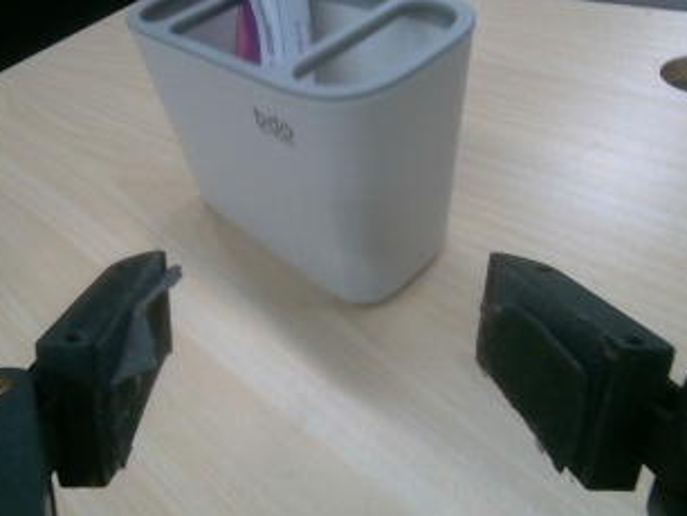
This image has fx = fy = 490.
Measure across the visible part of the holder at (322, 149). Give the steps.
True span ≈ 13.2 cm
Edges: (167, 113), (454, 153)
Span in the image = sqrt((454 - 167)^2 + (153 - 113)^2) = 290 px
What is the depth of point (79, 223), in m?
0.306
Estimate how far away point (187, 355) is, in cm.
22.7
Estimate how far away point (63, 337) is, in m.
0.068
